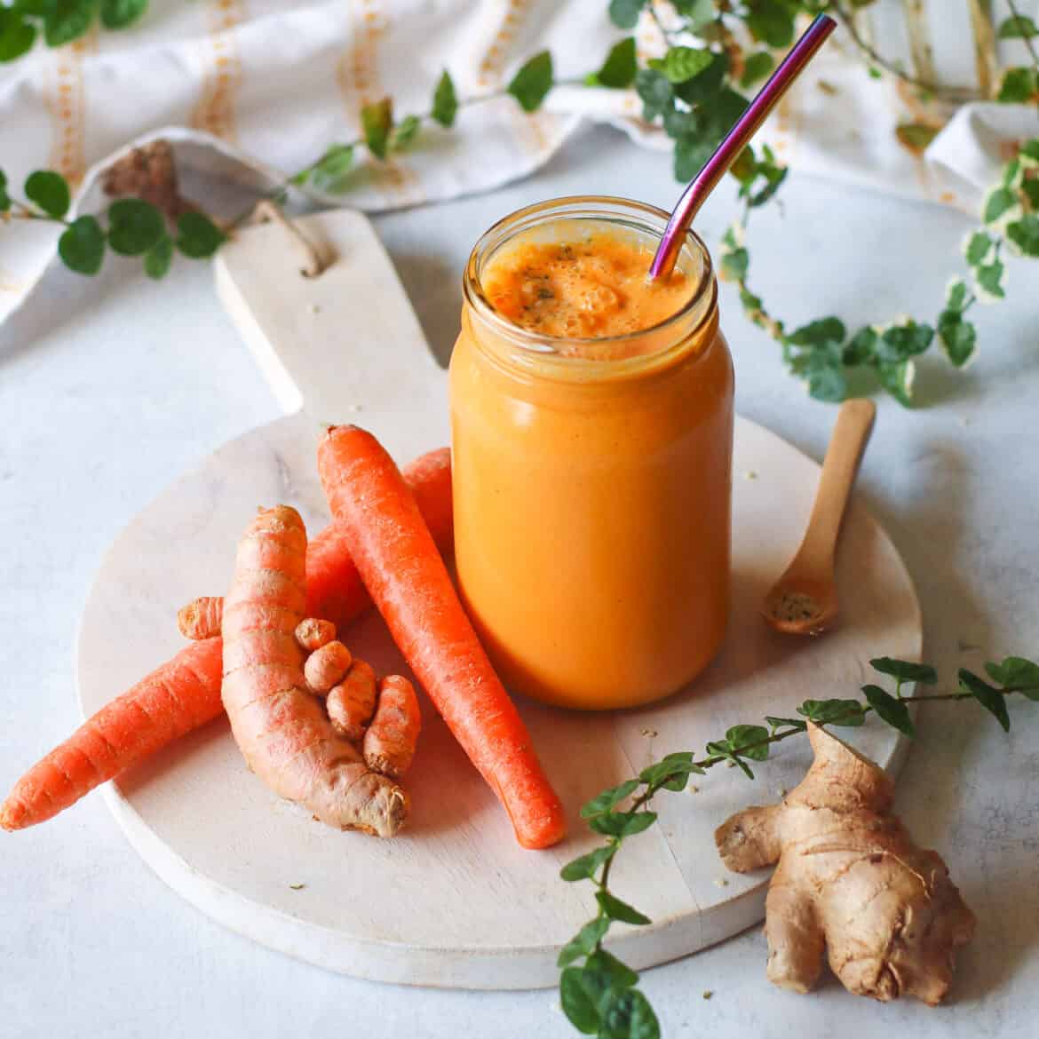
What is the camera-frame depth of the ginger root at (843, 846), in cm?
58.1
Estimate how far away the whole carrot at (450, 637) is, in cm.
65.0
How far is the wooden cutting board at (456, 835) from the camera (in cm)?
63.3
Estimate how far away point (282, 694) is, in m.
0.620
